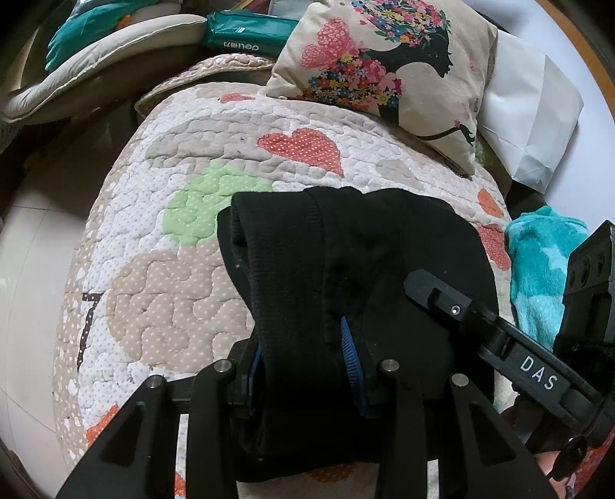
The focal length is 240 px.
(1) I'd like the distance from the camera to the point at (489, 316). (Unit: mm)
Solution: 82 millimetres.
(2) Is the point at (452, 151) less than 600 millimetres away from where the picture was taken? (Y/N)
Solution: Y.
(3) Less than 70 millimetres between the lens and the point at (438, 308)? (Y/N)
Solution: N.
